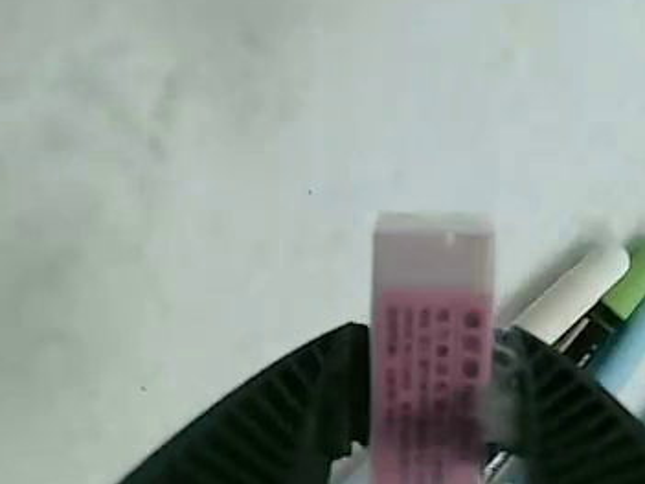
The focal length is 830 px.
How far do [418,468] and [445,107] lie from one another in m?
0.134

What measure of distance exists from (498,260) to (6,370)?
142 mm

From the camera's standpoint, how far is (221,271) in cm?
24.1

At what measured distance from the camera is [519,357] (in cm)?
12.5

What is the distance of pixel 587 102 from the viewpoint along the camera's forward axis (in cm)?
23.9

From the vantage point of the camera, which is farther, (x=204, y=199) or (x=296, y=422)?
(x=204, y=199)

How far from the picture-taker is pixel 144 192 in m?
0.235

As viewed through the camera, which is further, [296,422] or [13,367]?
[13,367]

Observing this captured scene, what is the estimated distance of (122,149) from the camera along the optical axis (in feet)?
0.762

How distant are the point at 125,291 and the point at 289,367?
12.5cm

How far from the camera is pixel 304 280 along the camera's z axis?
0.243 meters

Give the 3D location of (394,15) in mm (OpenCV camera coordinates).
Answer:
(20, -63, 230)

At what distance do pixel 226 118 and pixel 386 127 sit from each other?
44mm

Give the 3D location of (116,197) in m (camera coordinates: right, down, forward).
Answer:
(-0.055, -0.012, 0.235)

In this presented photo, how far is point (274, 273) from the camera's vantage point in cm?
24.2

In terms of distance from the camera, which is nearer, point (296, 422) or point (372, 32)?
point (296, 422)

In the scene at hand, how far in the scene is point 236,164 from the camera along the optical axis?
0.771 feet

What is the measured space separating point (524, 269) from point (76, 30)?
0.141m

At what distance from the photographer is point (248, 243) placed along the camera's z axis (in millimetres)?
240

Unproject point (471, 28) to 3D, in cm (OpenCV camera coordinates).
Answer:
(4.2, -6.1, 23.2)

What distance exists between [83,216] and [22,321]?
0.034 metres
